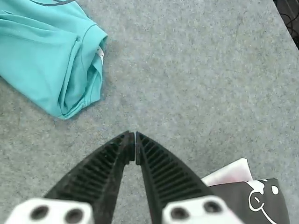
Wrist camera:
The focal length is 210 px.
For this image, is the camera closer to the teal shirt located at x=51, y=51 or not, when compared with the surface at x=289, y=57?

yes

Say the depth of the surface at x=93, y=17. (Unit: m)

0.282 meters

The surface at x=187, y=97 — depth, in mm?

319 millimeters

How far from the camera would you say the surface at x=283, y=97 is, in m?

0.363 meters

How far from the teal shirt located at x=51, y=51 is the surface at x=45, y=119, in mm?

87 millimeters

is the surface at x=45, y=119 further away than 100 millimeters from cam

yes

